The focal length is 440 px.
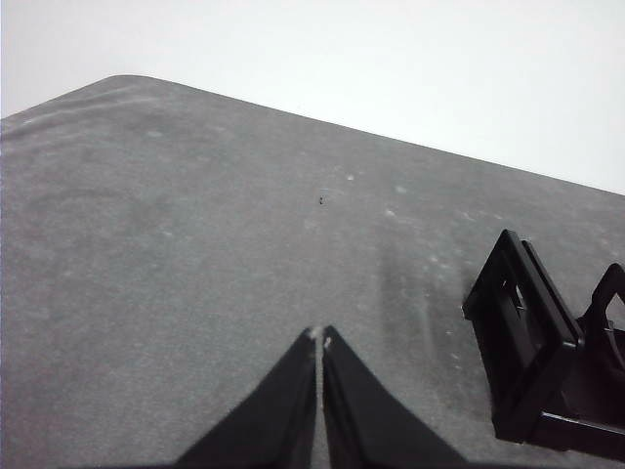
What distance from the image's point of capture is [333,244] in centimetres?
40.3

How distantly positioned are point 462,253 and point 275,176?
0.710 feet

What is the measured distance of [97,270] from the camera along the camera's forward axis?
0.31 metres

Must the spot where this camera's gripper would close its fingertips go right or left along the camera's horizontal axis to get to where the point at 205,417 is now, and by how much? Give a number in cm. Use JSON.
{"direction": "left", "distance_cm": 6.1}

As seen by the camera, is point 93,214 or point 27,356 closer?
point 27,356

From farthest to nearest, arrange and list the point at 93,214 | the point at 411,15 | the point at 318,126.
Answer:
1. the point at 318,126
2. the point at 411,15
3. the point at 93,214

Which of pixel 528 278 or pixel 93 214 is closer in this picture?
pixel 528 278

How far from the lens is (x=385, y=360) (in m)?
0.30

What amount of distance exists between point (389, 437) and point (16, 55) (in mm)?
866

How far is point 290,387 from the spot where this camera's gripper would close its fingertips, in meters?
0.04

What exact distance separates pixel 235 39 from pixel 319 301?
48.5 centimetres

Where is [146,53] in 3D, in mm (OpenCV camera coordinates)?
(-264, -278, 682)

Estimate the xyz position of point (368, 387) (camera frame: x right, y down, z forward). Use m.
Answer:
(0.010, 0.030, 0.088)

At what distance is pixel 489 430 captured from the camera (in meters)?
0.27

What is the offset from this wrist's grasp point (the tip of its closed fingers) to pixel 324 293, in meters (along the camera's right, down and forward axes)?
(0.003, 0.016, 0.218)

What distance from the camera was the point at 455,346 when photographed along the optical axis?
323 mm

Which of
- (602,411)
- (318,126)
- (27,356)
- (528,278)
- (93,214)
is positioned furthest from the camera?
(318,126)

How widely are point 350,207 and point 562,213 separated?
31.1 centimetres

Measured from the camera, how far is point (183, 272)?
0.33 meters

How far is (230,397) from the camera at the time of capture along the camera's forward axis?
0.25 m

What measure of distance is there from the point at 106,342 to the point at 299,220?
212 mm

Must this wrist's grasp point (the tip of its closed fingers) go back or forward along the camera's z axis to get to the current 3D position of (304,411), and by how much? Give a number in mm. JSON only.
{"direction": "back", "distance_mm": 29}

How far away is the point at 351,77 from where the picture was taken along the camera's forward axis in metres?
0.67

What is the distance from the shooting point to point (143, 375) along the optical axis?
246 mm

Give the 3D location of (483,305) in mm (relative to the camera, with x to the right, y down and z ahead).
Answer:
(125, 53, 338)

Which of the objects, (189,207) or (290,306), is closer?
(290,306)

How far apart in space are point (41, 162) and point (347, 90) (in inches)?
16.76
